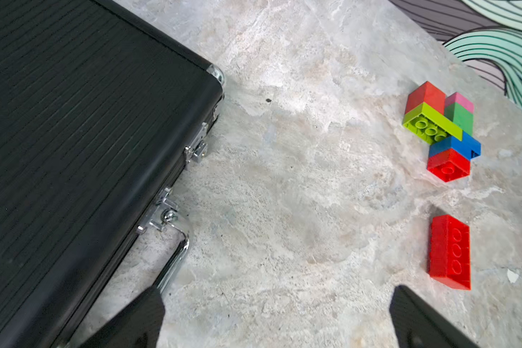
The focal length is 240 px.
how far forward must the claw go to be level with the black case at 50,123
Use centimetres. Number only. 6.4
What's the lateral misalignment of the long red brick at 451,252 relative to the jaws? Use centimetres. 18.4 to the right
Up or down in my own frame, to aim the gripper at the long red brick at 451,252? down
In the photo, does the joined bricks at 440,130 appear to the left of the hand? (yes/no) no
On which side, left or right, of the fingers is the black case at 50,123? left
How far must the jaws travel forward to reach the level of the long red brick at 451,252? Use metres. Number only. 0.120
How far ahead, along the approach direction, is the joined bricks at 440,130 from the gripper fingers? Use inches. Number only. 9.0
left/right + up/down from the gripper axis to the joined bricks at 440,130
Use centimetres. 21.3 to the right, 2.5 down
